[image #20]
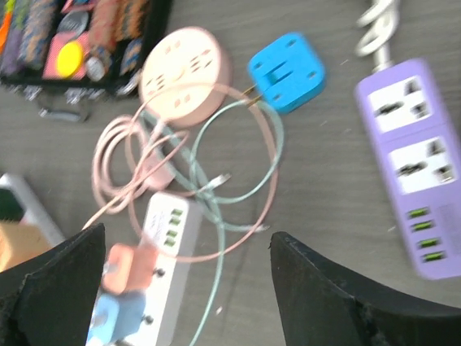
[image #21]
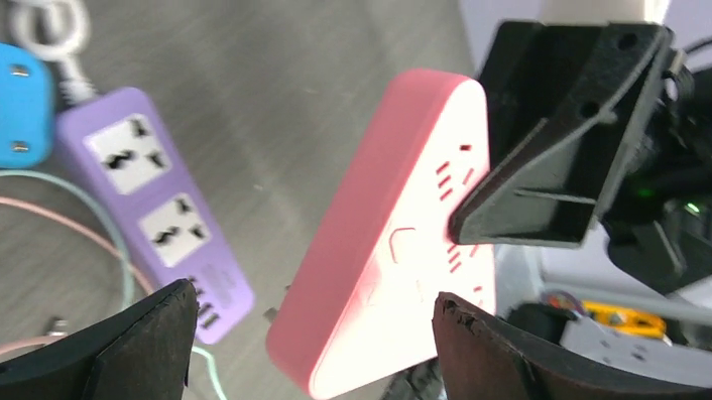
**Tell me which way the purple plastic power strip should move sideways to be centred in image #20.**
Left

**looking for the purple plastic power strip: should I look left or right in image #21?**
Left

